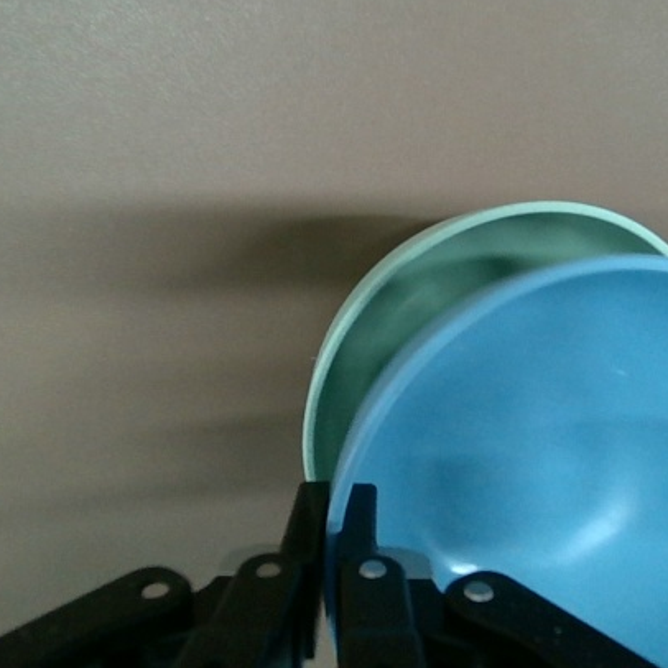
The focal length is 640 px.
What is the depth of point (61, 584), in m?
0.225
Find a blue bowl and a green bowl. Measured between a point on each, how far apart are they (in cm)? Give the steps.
Blue bowl: at (619, 435), depth: about 19.4 cm
Green bowl: at (464, 254), depth: about 19.8 cm
Offset in the image plane: about 7.3 cm
Depth offset = 19.8 - 19.4 = 0.4 cm
Distance = sqrt(offset in the image plane^2 + depth offset^2) = sqrt(7.3^2 + 0.4^2) = 7.3 cm
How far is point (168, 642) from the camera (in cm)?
10.6
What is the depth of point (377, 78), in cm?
20.5
